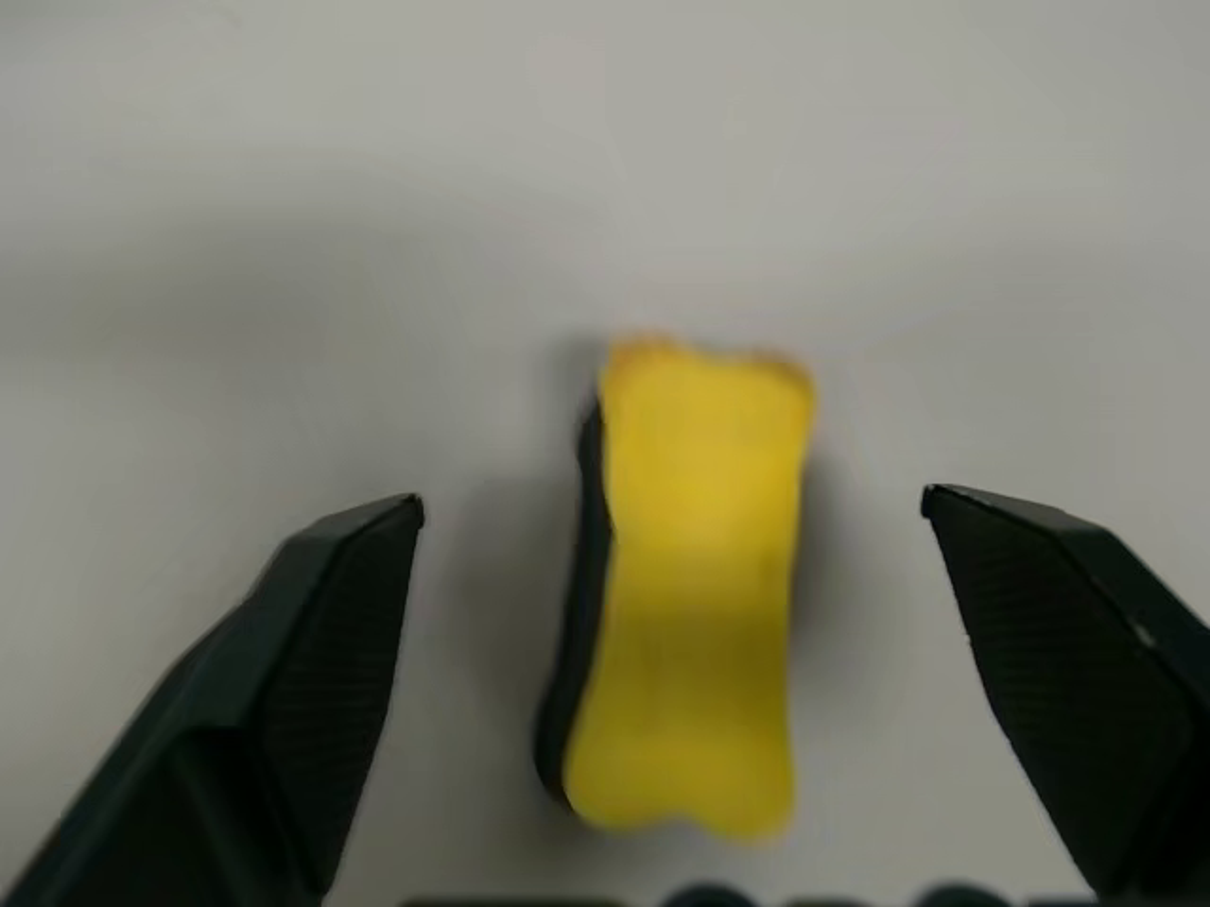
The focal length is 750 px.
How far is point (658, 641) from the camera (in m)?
0.12
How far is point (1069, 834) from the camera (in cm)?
7.4
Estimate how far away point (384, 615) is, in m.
0.09
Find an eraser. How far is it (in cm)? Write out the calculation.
Position in the image: (685, 586)
Edge pixels: (660, 820), (695, 347)
Apparent size = sqrt((695 - 660)^2 + (820 - 347)^2) = 474 px
Physical size: about 7.7 cm
Depth = focal length * physical size / apparent size = 750 * 7.7 / 474 = 12.2 cm
